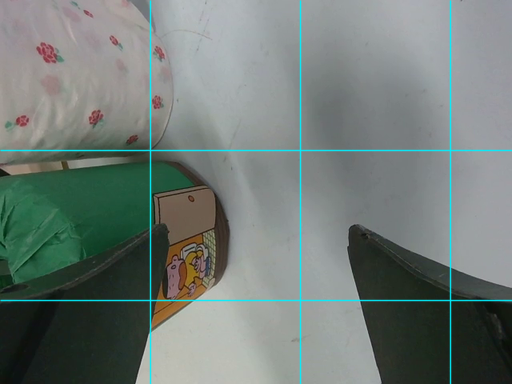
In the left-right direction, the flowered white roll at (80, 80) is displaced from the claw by 9.3 cm to the left.
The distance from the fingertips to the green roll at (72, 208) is 8.3 cm.
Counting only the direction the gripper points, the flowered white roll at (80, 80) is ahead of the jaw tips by 6.8 cm.
